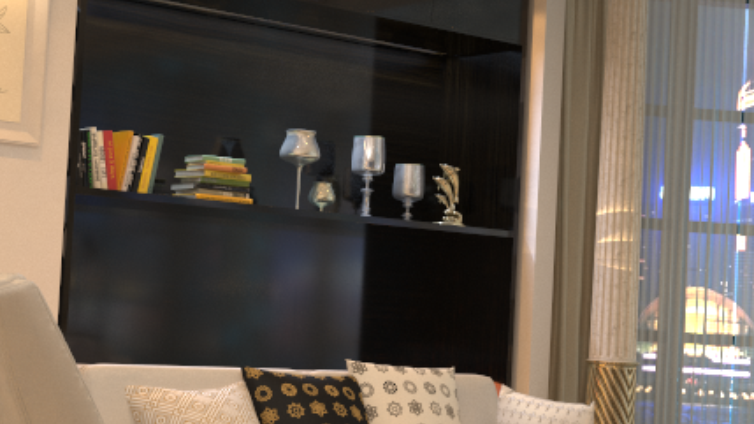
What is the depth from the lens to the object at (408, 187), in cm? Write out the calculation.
Edges: (411, 162), (405, 219)
True span across the line of sight ≈ 28.0 cm
Span in the image = √((411 − 405)² + (219 − 162)²) = 57 px
Focal length ≈ 1560 px
Depth = focal length × true span ÷ span in the image = 1560 × 28.0 ÷ 57 = 766.3 cm
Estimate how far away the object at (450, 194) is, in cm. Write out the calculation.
Edges: (445, 163), (449, 224)
True span across the line of sight ≈ 29.3 cm
Span in the image = √((449 − 445)² + (224 − 163)²) = 61 px
Depth = focal length × true span ÷ span in the image = 1560 × 29.3 ÷ 61 = 749.3 cm
